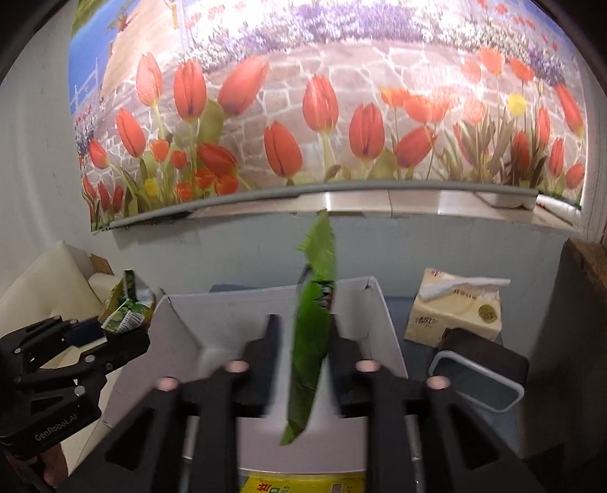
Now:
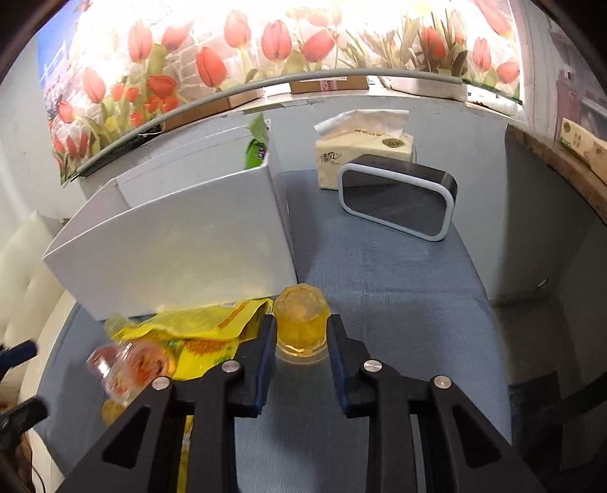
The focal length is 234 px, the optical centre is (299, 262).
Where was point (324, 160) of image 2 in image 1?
[418, 321]
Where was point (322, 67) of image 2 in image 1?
[413, 175]
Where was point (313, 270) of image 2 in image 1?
hidden
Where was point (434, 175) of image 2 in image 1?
[516, 367]
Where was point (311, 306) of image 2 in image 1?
out of view
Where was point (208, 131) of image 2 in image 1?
[271, 224]
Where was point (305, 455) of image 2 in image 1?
out of view
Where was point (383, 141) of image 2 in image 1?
[479, 312]
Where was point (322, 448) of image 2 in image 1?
out of view
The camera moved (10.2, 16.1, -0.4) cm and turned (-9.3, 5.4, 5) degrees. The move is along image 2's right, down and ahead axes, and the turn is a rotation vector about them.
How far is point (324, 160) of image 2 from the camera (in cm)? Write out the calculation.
Match in image 1: (418, 321)
Lens distortion: too large to triangulate
Estimated depth ≈ 30.2 cm
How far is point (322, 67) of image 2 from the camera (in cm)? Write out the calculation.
Match in image 1: (413, 175)
Lens distortion: too large to triangulate
Estimated depth ≈ 33.5 cm
